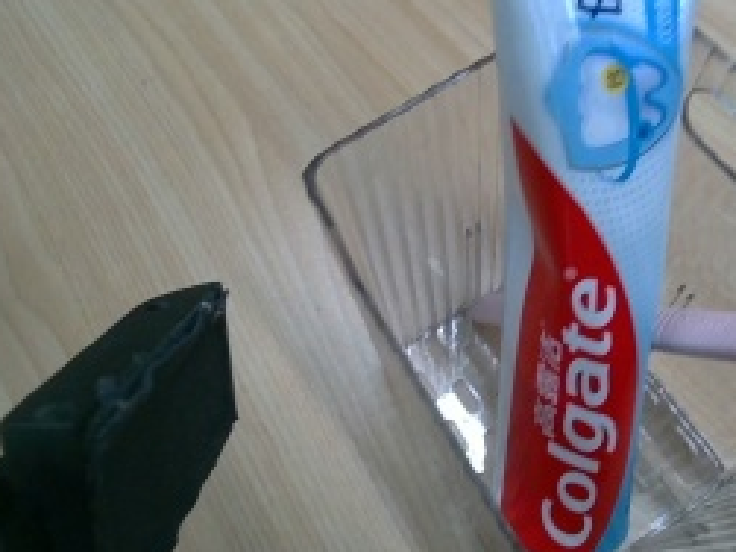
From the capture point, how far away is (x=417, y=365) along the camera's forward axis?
22.5 centimetres

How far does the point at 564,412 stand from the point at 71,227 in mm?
219

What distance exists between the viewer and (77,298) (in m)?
0.258

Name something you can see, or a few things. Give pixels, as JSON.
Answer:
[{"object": "clear container", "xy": [409, 218]}]

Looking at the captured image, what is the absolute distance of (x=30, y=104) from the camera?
314 mm

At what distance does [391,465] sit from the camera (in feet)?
0.687

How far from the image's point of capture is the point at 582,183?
122mm

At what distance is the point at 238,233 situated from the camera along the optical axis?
0.262 meters

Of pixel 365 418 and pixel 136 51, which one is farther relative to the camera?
pixel 136 51

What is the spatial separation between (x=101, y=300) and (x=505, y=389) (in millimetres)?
169

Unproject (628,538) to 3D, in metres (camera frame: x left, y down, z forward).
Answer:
(-0.080, 0.081, 0.188)

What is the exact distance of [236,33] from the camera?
320mm

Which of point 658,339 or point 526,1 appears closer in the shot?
point 526,1

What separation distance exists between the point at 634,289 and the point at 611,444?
0.037m

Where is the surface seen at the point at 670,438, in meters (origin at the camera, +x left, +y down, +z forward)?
(-0.099, 0.054, 0.199)

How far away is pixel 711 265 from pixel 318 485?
0.451ft

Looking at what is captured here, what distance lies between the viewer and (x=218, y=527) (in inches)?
8.21

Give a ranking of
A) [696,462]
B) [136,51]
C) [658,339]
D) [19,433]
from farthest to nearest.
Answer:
[136,51] > [696,462] > [658,339] > [19,433]
